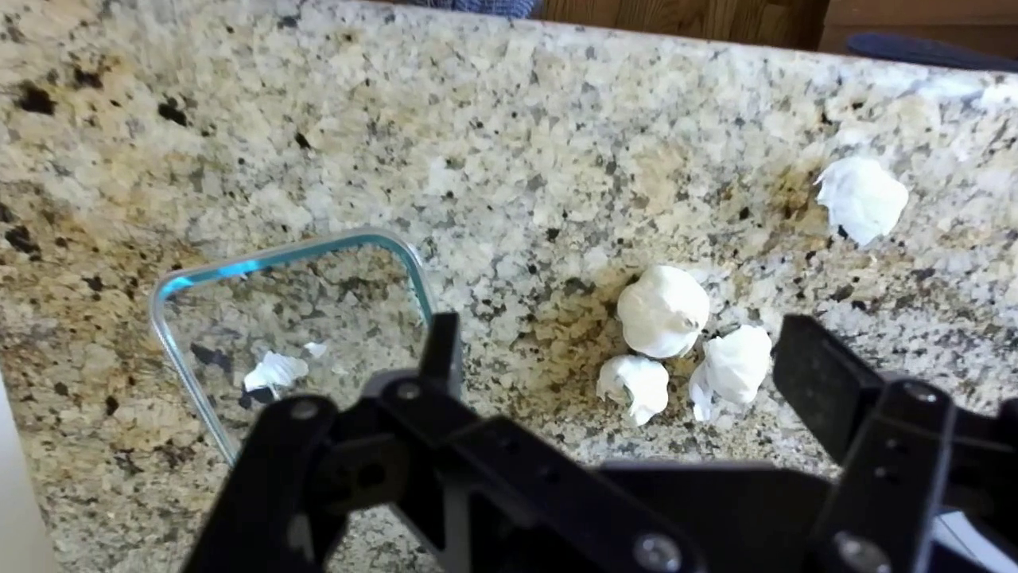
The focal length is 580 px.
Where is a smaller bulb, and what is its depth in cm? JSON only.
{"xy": [634, 387], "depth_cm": 39.3}
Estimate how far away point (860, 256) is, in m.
0.401
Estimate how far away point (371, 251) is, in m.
0.392
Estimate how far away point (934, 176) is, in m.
0.380
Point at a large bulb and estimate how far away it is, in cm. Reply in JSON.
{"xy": [662, 310], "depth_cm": 36.5}
